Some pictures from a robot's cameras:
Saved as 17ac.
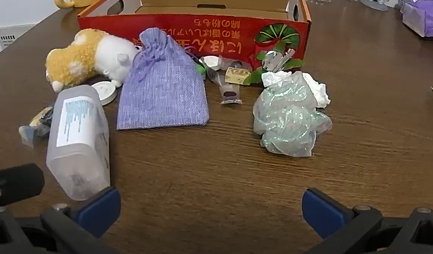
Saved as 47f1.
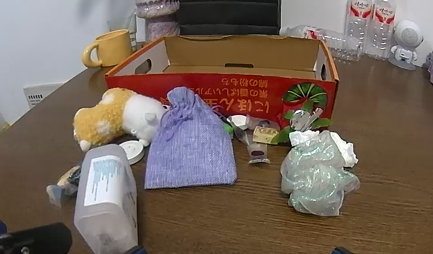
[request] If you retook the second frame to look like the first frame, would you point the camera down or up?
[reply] Down
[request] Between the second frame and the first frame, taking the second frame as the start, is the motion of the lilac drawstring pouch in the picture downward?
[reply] No
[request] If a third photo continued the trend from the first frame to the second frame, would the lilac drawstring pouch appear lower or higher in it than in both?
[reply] Lower
